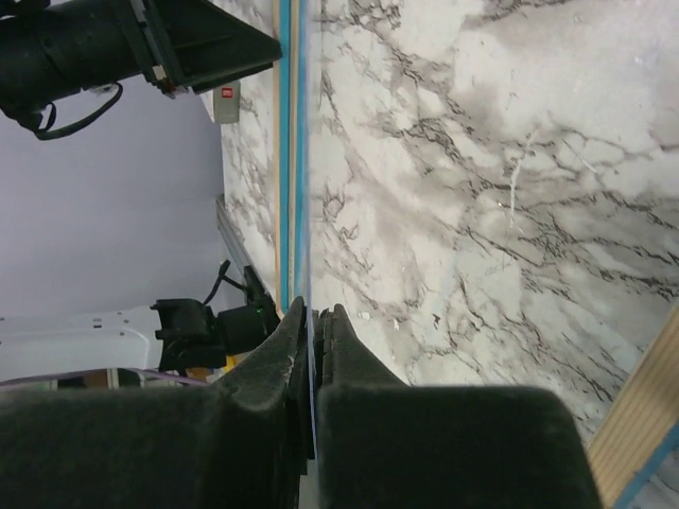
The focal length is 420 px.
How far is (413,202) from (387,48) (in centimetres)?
8.8

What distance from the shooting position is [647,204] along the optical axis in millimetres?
130

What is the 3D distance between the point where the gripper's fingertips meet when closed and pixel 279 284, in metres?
0.334

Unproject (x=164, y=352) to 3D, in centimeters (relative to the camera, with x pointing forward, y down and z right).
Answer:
(49.3, 11.3, -21.2)

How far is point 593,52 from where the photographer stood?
13.6 centimetres

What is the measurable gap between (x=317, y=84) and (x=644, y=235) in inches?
9.96

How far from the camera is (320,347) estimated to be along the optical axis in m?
0.099

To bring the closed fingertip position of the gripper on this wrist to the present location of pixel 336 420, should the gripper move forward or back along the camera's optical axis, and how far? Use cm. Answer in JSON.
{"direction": "back", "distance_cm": 11.6}

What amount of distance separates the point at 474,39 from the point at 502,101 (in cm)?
3.1

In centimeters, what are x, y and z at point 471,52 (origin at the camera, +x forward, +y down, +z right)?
(18.1, -9.0, 5.7)

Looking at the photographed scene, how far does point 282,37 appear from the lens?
340 mm

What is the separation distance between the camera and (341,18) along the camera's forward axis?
27.1 centimetres

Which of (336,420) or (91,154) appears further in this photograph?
(91,154)

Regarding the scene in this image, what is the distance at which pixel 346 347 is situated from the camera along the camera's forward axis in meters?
0.098

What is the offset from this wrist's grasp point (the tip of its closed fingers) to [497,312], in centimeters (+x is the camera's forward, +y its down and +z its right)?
(4.9, 0.7, 7.9)

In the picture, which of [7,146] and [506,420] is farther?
[7,146]

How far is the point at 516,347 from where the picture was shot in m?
0.191

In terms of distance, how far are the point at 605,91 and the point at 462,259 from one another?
9.8cm

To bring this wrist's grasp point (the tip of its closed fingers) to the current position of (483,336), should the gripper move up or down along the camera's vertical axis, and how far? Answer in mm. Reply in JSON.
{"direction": "down", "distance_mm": 20}

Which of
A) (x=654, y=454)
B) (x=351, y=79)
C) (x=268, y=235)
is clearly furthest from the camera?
(x=268, y=235)

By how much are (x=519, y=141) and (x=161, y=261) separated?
0.748 m

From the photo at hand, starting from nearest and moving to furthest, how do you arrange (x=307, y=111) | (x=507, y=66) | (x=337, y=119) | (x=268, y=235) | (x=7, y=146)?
(x=507, y=66)
(x=337, y=119)
(x=307, y=111)
(x=268, y=235)
(x=7, y=146)

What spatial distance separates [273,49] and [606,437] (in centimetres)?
31.6

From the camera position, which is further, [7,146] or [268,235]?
[7,146]

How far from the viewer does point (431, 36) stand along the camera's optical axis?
0.661ft

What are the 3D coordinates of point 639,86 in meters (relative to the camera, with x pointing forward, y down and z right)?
(0.126, -0.053, 0.091)

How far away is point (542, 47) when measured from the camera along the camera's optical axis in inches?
5.96
